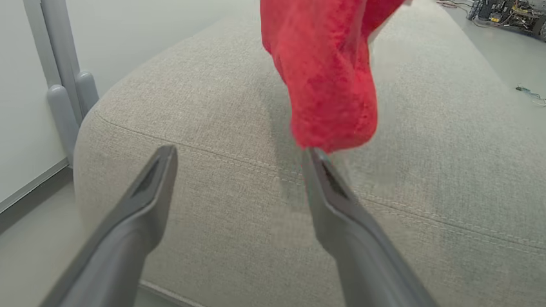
Estimate depth: the point at column 540, row 42. (in centimetres) Use a full sentence.
The camera sees the point at column 540, row 42 at a depth of 209.1 centimetres.
Who's closer to the camera, the point at column 144, row 195 or the point at column 532, row 272? Use a full sentence.
Of the point at column 144, row 195 and the point at column 532, row 272, the one in front from the camera's view is the point at column 144, row 195.
Given 20 centimetres, is the point at column 482, row 163 nearer the camera than that? (yes/no)
No
Which is further off, the point at column 479, row 198 or the point at column 114, row 15? Use a full sentence.
Between the point at column 479, row 198 and the point at column 114, row 15, the one lying at greater depth is the point at column 114, row 15.
If I'm looking through this camera, how far away is the point at column 412, row 39 (centimetres)? Use a full sentence.
The depth of the point at column 412, row 39 is 54.2 centimetres.
Distance from the point at column 540, row 42 to the point at column 114, row 15 (centimetres)? Reply in plain English.
Straight-line distance, the point at column 114, row 15 to the point at column 540, row 42: 251.5 centimetres.
